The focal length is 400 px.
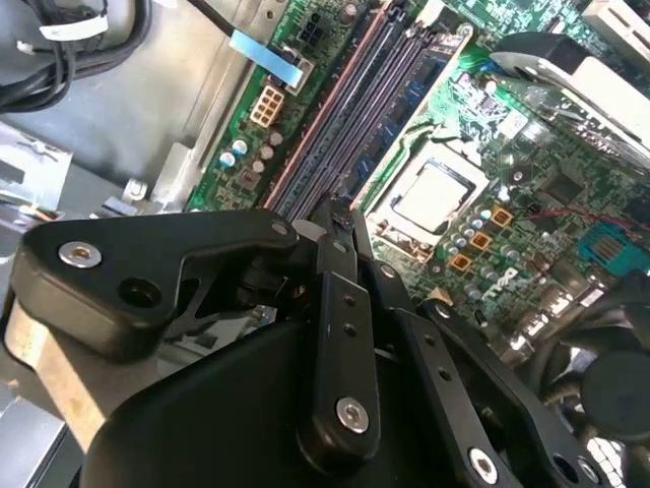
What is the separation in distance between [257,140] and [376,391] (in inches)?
6.66

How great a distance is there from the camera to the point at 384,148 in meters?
0.167

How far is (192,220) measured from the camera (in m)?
0.094

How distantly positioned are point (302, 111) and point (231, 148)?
0.043 meters

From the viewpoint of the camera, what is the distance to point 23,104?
192mm

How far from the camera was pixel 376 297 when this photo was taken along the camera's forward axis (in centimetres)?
11.4

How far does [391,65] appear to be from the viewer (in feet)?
0.641

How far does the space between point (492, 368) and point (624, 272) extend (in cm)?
18.0

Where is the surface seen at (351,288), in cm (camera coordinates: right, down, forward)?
(0.7, 1.1, 10.1)

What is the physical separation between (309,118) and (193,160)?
0.074 meters

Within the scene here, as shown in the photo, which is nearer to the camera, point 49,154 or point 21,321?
point 21,321

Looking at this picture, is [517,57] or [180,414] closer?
[180,414]

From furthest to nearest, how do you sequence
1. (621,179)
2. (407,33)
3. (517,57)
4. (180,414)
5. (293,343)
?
1. (621,179)
2. (407,33)
3. (517,57)
4. (293,343)
5. (180,414)

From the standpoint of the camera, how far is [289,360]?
0.078 meters

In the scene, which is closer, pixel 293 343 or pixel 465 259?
pixel 293 343

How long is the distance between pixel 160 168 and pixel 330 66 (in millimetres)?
116

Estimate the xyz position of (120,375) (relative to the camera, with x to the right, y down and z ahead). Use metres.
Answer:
(-0.033, 0.022, 0.066)

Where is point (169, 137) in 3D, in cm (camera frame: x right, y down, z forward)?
(-8.9, -6.1, 23.0)

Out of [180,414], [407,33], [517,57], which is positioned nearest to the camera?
[180,414]

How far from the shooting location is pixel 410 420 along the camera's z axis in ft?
0.251

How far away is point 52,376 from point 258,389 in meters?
0.035

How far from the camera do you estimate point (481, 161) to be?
0.228 m

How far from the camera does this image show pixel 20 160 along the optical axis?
174 mm
